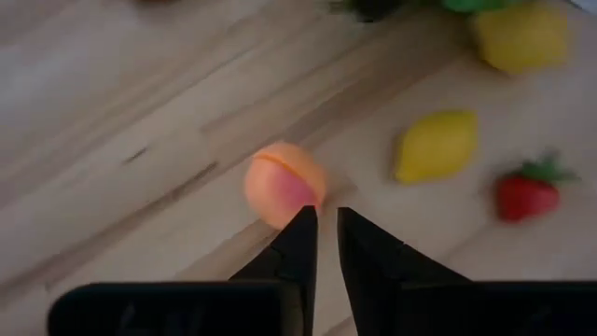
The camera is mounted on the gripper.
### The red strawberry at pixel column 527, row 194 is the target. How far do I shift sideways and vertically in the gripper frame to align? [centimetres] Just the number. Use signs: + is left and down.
[-14.1, 2.7]

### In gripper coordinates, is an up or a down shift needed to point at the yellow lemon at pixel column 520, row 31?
up

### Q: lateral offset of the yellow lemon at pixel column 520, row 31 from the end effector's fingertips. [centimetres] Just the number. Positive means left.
-13.2

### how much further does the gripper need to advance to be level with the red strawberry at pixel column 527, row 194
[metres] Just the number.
0.086

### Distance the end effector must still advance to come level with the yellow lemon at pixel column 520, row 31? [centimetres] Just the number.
11.7

